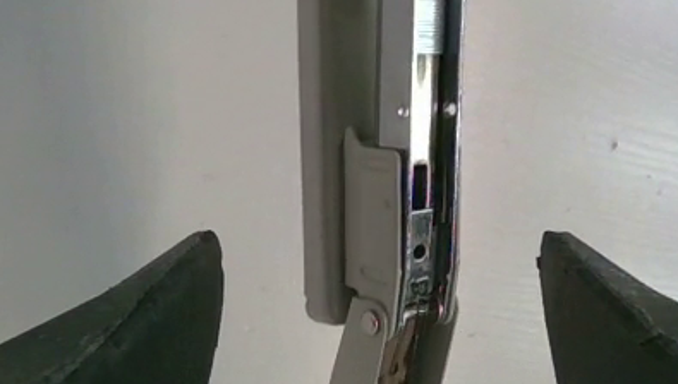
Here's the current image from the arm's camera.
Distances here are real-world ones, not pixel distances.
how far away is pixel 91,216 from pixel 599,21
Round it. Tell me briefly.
They're about 25 cm apart.
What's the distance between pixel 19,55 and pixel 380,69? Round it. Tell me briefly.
Approximately 14 cm.
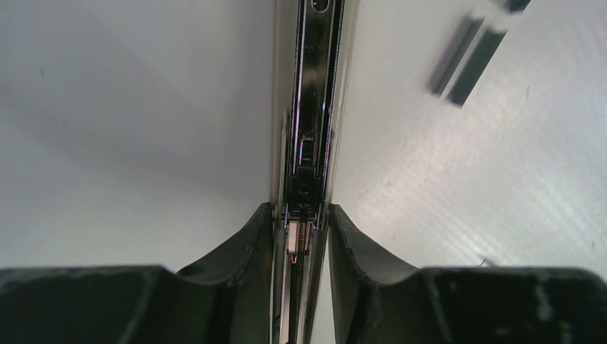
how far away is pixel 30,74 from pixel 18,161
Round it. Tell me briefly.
They're about 4 cm apart.
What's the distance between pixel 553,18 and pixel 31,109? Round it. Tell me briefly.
Approximately 23 cm.
